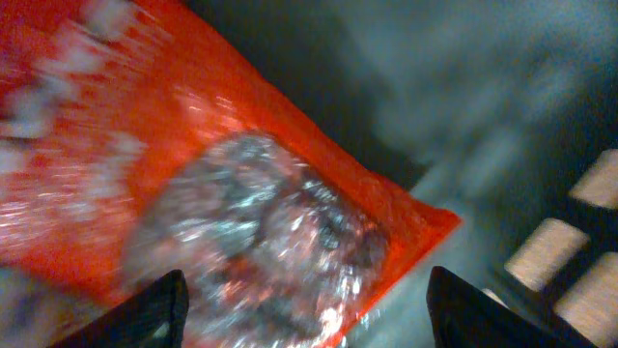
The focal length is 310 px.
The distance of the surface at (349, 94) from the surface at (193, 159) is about 6.6 cm.
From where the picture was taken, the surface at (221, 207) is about 12.1 cm away.
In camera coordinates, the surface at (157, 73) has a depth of 11.3 cm.
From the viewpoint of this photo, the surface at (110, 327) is 6.2 cm away.
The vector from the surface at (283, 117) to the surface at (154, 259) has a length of 7.5 cm.
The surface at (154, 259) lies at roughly 12.2 cm from the camera.
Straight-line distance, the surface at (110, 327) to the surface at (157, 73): 8.6 cm.
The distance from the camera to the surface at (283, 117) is 12.2 cm.
